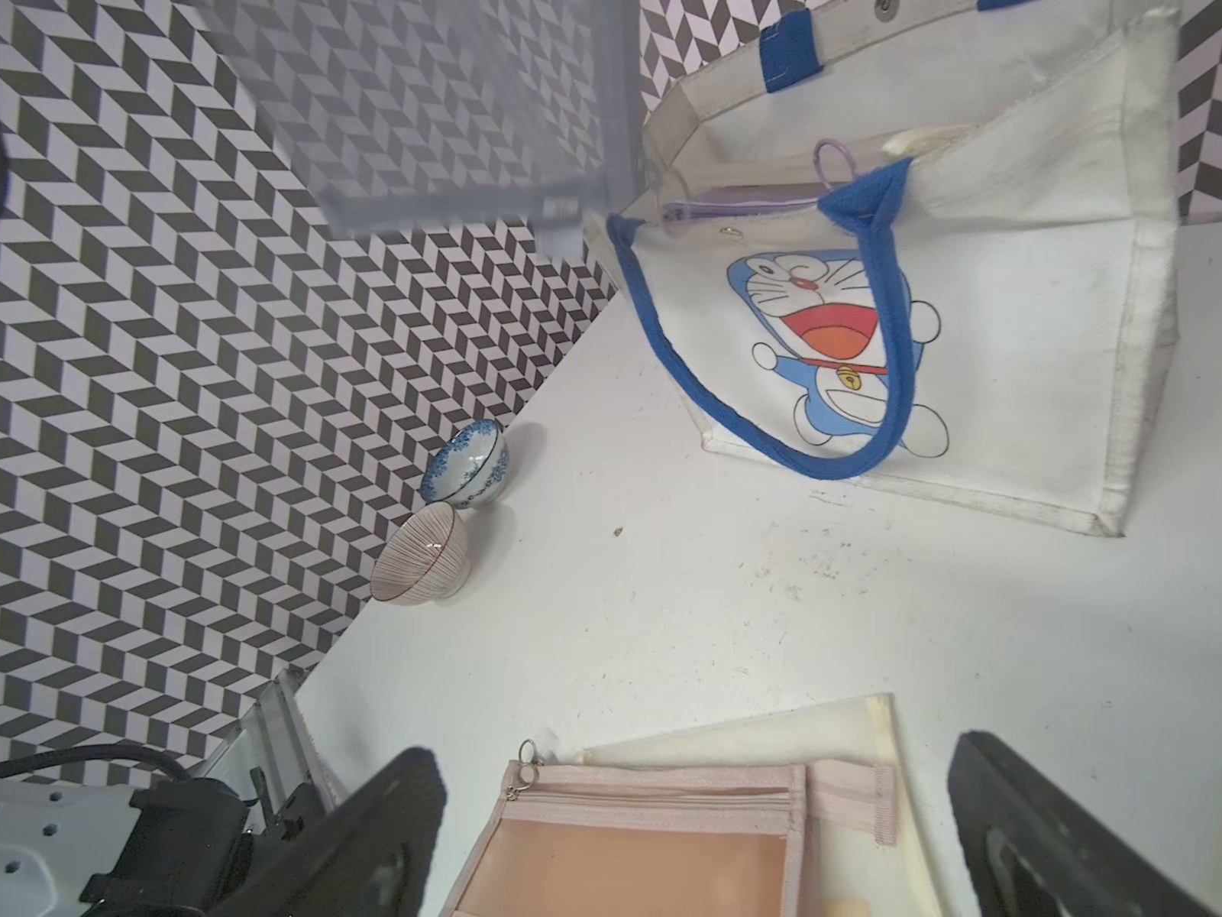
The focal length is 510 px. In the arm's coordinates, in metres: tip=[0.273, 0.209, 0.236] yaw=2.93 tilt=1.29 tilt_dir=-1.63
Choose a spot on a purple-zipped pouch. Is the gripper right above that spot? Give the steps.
Purple-zipped pouch: pixel (733, 208)
Spot straight below the gripper: below the picture
Gap right in the picture: about 0.031 m
Gap up in the picture: about 0.232 m
Picture right, in the arm's axes = (cos(yaw), sin(yaw)) = (cos(2.93), sin(2.93)) = (-0.978, 0.210)
Picture up, in the arm's axes = (-sin(yaw), cos(yaw)) = (-0.210, -0.978)
Move = gap right * picture right + gap up * picture up = 0.031 * (-0.978, 0.210) + 0.232 * (-0.210, -0.978) = (-0.079, -0.220) m
Target = tip + move = (0.273, 0.209) + (-0.079, -0.220) = (0.194, -0.011) m
Length of the move = sqrt((-0.079)^2 + (-0.220)^2) = 0.234 m
Lined up (within 0.02 m)? 0.234 >= 0.02, so no
